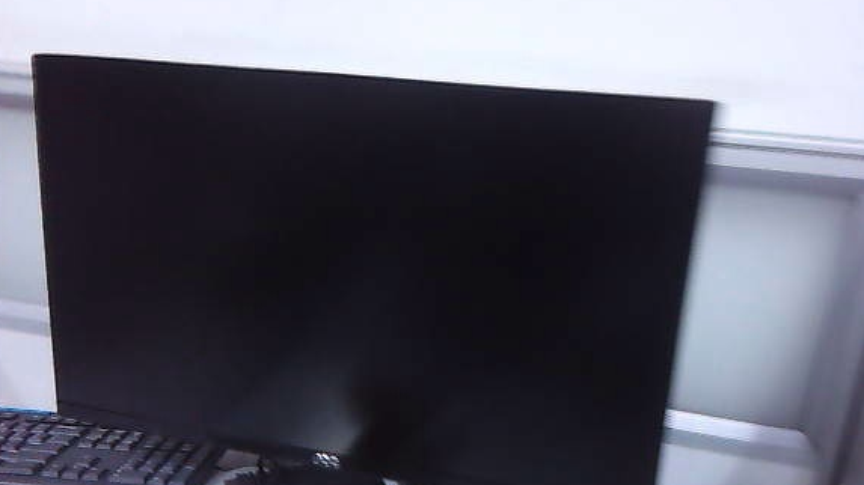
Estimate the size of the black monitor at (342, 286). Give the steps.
Physical size ≈ 53.2 cm
Edge pixels: (47, 264), (678, 312)
Size in the image = √((678 - 47)² + (312 - 264)²) = 633 px
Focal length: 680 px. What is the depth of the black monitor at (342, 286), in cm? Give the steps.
Distance = focal length · physical size / size in the image = 680 · 53.2 / 633 = 57.2 cm
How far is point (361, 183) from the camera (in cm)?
51.4
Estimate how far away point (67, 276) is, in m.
0.600
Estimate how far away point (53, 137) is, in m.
0.567
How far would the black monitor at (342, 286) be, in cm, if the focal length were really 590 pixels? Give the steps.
Distance = focal length · physical size / size in the image = 590 · 53.2 / 633 = 49.6 cm
